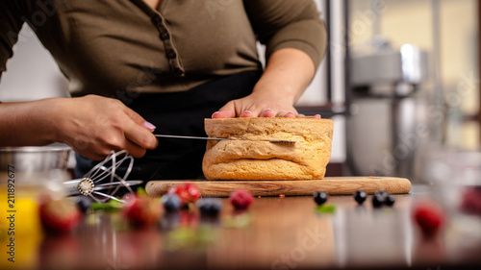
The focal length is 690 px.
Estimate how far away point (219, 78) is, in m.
1.014
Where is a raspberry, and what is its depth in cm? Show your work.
Location: (428, 218)
Endpoints: (422, 202), (435, 234)
Size in the image = √((435 - 422)² + (234 - 202)²) = 35 px
Real size ≈ 2.8 cm
Distance from the camera = focal length × real size / size in the image = 690 × 2.8 / 35 = 55.2 cm
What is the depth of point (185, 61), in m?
0.962
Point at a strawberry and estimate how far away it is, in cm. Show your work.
Location: (59, 215)
Endpoints: (39, 211), (80, 219)
Size in the image = √((80 - 39)² + (219 - 211)²) = 42 px
Real size ≈ 3.4 cm
Distance from the camera = focal length × real size / size in the image = 690 × 3.4 / 42 = 55.9 cm
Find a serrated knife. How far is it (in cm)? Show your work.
Location: (220, 138)
Endpoints: (155, 135), (297, 141)
Size in the image = √((297 - 155)² + (141 - 135)²) = 142 px
Real size ≈ 17.2 cm
Distance from the camera = focal length × real size / size in the image = 690 × 17.2 / 142 = 83.6 cm
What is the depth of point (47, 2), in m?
0.903
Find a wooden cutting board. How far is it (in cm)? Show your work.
Location: (288, 186)
Endpoints: (145, 188), (409, 184)
Size in the image = √((409 - 145)² + (188 - 184)²) = 264 px
Real size ≈ 30.7 cm
Distance from the camera = focal length × real size / size in the image = 690 × 30.7 / 264 = 80.2 cm
